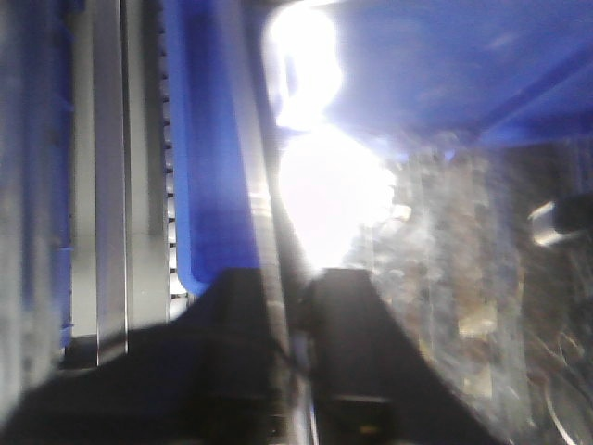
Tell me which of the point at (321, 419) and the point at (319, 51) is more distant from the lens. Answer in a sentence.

I'd go with the point at (319, 51).

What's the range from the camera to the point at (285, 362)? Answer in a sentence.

Its depth is about 3.5 in.

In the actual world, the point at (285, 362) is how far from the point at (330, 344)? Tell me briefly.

~0.5 in

